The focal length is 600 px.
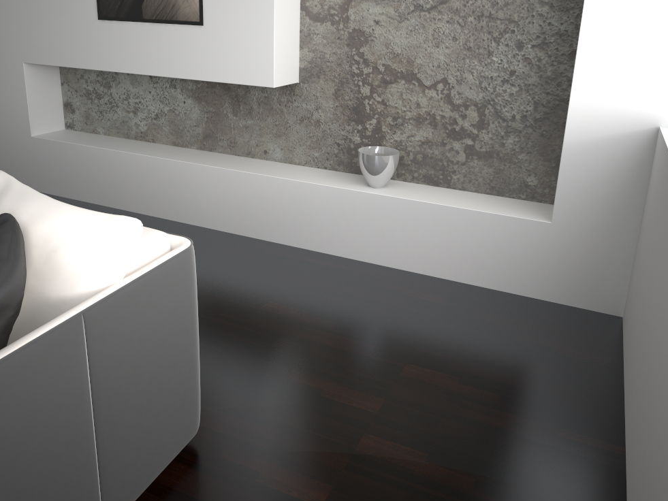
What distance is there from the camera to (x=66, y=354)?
127 cm

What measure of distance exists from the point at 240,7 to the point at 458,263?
67.5 inches

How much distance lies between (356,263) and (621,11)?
1689 millimetres

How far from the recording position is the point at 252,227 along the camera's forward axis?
343cm

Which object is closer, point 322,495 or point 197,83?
point 322,495

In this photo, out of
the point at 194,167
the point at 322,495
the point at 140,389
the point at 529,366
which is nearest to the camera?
the point at 140,389

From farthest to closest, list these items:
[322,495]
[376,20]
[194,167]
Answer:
[194,167] > [376,20] > [322,495]

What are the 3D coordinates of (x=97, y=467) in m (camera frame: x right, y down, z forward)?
(-0.55, 0.50, 1.45)

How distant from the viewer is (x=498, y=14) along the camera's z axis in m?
2.75

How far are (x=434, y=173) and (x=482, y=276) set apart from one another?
1.97 ft

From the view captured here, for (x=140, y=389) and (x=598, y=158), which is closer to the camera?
(x=140, y=389)

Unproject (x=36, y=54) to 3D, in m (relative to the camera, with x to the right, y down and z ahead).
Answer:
(-1.88, -1.23, 3.67)

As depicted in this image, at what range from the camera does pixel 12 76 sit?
3.82m

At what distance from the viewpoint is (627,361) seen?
7.50ft

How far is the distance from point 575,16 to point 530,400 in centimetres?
169

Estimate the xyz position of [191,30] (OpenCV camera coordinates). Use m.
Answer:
(-0.78, -1.19, 3.15)

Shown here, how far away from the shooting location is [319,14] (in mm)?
3110

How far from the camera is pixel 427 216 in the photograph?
9.72 ft

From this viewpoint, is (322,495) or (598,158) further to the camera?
(598,158)

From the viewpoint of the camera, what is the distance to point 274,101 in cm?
341

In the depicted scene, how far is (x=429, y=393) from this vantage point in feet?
7.17

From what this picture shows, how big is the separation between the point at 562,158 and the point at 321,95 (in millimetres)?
1344

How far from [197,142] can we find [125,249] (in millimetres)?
2443
